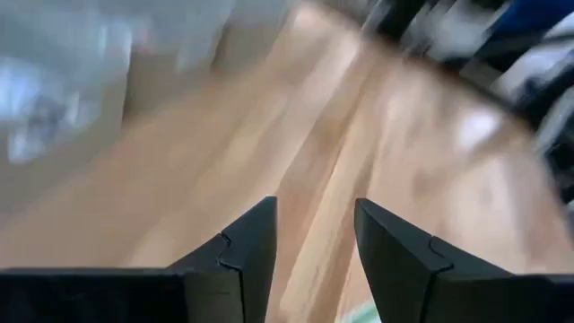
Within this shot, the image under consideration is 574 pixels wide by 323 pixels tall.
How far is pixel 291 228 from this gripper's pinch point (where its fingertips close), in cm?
15.0

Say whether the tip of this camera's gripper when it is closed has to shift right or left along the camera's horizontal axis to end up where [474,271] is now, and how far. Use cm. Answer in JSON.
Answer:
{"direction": "right", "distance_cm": 2.7}

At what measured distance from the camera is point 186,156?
0.260 meters

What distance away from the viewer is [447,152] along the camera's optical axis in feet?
1.466

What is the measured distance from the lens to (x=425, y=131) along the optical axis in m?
0.463

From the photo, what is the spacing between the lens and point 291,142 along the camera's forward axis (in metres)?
0.325

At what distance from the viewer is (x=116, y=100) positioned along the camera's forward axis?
8.62 inches

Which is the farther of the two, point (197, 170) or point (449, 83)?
point (449, 83)

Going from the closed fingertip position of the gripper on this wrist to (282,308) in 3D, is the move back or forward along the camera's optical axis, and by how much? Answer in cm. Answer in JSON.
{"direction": "forward", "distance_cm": 9.9}

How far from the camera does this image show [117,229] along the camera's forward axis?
0.654ft

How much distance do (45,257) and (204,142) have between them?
146 millimetres

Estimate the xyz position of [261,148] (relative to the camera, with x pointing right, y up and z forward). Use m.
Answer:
(-0.028, 0.016, 0.301)

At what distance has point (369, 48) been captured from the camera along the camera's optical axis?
1.966ft

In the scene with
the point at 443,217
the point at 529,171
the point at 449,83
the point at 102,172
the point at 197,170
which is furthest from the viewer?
the point at 449,83

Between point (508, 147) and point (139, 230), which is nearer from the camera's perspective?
point (139, 230)

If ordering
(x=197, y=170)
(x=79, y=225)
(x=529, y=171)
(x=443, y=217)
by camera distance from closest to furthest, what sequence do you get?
1. (x=79, y=225)
2. (x=197, y=170)
3. (x=443, y=217)
4. (x=529, y=171)

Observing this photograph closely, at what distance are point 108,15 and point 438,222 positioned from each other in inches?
17.65

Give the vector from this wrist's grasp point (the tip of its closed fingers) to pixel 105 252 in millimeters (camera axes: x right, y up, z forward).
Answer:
(-130, -39, 79)

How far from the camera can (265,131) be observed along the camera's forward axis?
321 millimetres

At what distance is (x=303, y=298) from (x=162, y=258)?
4.19 inches

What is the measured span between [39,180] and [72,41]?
0.560 ft

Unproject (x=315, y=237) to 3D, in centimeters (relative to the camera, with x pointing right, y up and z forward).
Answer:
(2.3, -6.5, 25.8)

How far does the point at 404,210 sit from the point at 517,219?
207 millimetres

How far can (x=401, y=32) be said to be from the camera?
638 millimetres

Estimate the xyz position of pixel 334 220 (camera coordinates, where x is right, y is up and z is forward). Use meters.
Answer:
(0.043, -0.054, 0.279)

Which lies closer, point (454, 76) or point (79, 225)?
point (79, 225)

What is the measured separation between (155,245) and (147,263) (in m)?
0.013
